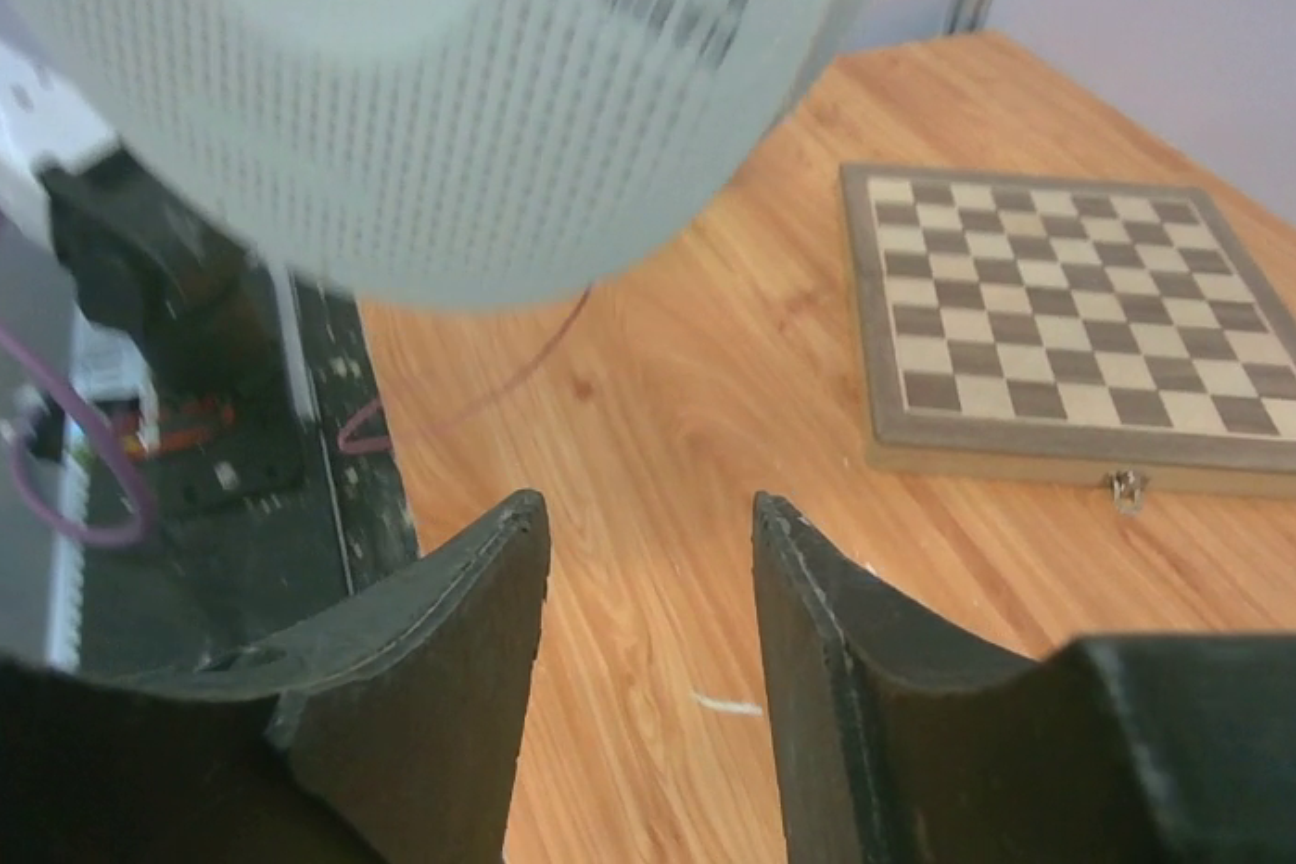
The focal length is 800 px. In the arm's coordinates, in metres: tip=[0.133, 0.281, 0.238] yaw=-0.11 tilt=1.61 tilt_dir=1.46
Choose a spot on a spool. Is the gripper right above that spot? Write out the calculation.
Spool: at (440, 125)
Going straight down, the gripper lands at: (632, 845)
Offset right in the image ≈ -0.044 m
Offset up in the image ≈ 0.060 m
Image right, in the arm's axes = (cos(yaw), sin(yaw)) = (cos(-0.11), sin(-0.11)) = (0.994, -0.110)
Image up, in the arm's axes = (-sin(yaw), cos(yaw)) = (0.110, 0.994)
Move = offset right × image right + offset up × image up = -0.044 × (0.994, -0.110) + 0.060 × (0.110, 0.994) = (-0.037, 0.064) m
Goal = tip + move = (0.133, 0.281) + (-0.037, 0.064) = (0.096, 0.345) m
Distance to move = √((-0.037)² + 0.064²) = 0.074 m
Lined up (within 0.02 m)? 0.074 ≥ 0.02, so no
